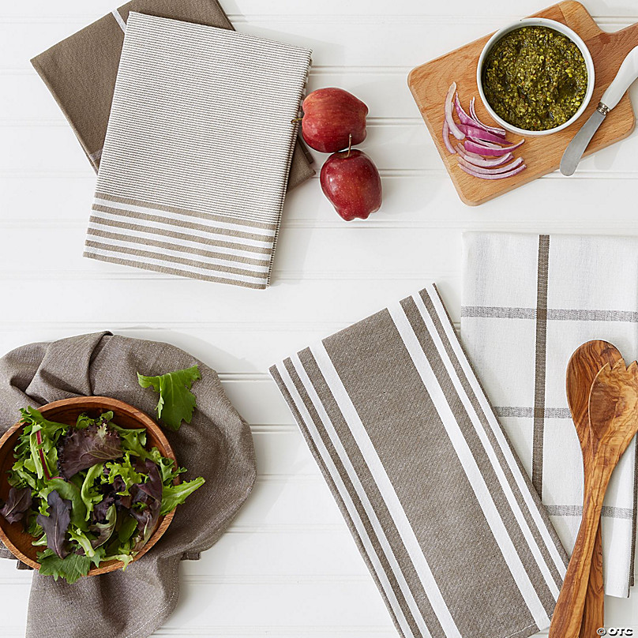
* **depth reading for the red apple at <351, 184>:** 1123 mm
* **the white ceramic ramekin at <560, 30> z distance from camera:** 1131 mm
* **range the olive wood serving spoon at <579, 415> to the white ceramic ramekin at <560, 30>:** 440 mm
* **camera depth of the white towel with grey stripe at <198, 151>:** 1160 mm
